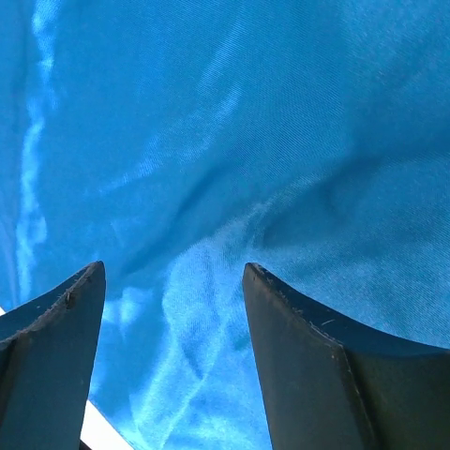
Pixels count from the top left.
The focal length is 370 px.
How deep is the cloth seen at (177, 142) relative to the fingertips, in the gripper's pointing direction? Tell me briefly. Close to 2.2 in.
